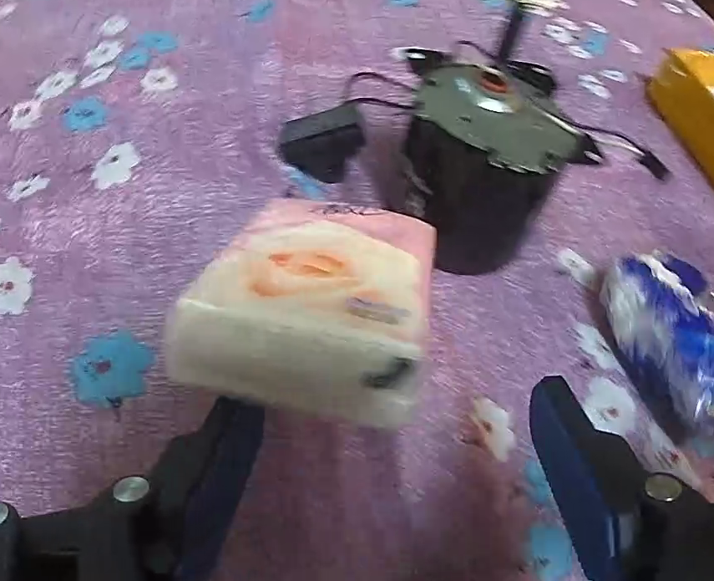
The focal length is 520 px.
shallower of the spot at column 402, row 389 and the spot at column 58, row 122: The spot at column 402, row 389.
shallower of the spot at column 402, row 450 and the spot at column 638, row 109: The spot at column 402, row 450.
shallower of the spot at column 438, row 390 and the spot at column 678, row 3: The spot at column 438, row 390.
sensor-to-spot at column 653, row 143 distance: 255 millimeters.
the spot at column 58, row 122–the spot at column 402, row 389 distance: 208 millimeters.
